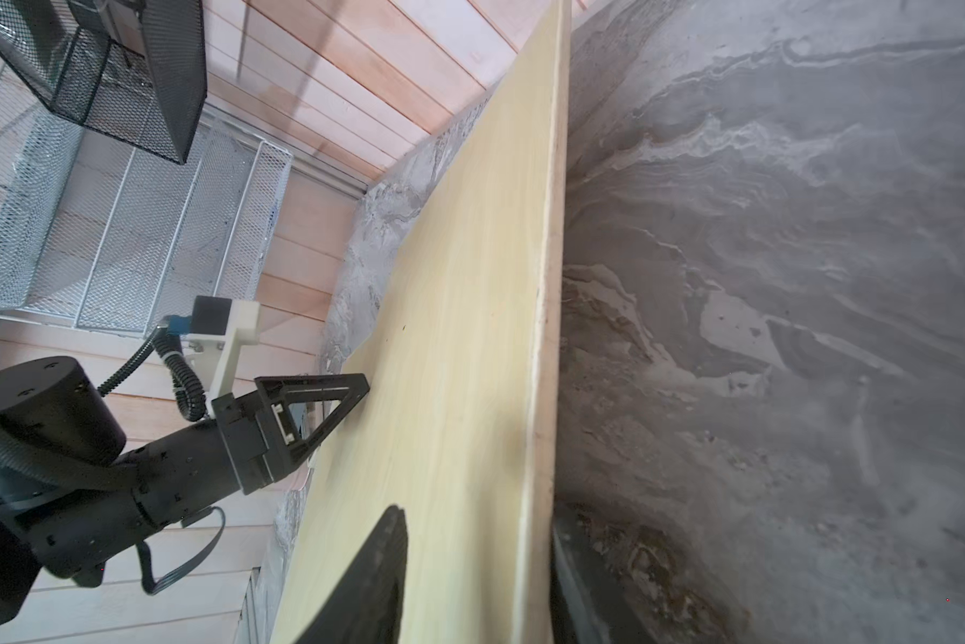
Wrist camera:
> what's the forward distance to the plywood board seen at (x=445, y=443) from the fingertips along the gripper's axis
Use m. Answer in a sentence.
The forward offset of the plywood board seen at (x=445, y=443) from the gripper's fingertips along the gripper's axis is 0.042 m.
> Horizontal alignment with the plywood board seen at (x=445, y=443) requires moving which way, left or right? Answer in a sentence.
The plywood board seen at (x=445, y=443) lies to the gripper's left.
